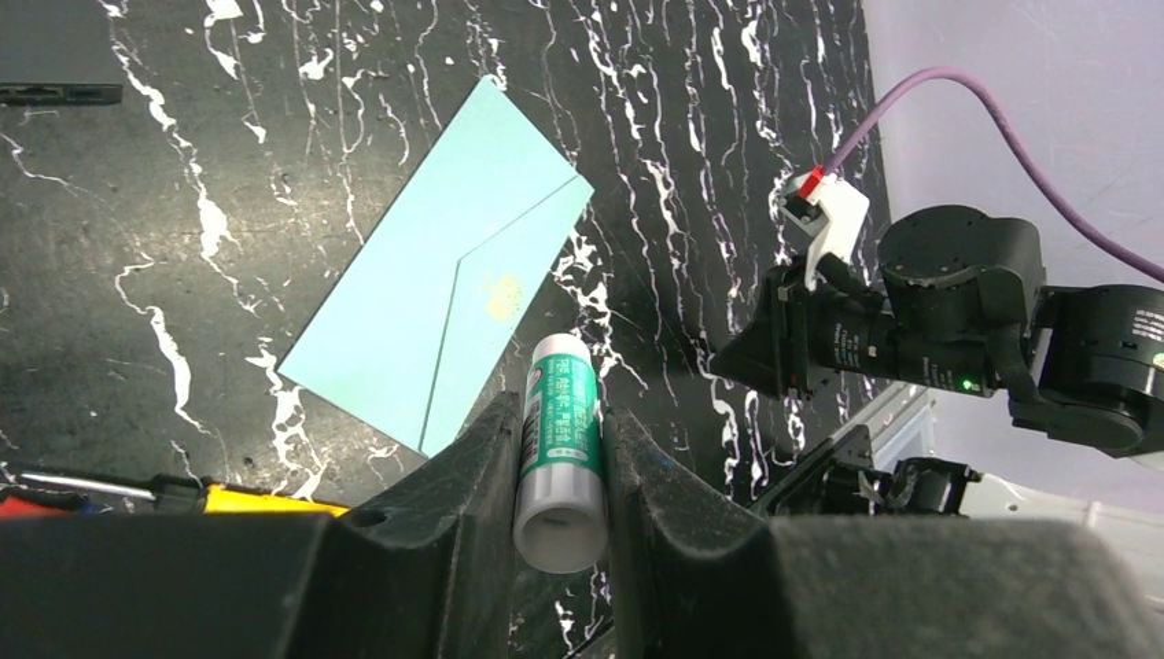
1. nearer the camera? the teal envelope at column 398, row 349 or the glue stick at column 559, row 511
glue stick
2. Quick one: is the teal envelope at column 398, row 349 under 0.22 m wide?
Yes.
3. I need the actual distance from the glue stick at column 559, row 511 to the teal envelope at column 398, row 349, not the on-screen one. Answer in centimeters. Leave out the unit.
24.9
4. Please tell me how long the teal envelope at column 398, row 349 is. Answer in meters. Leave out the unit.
0.217
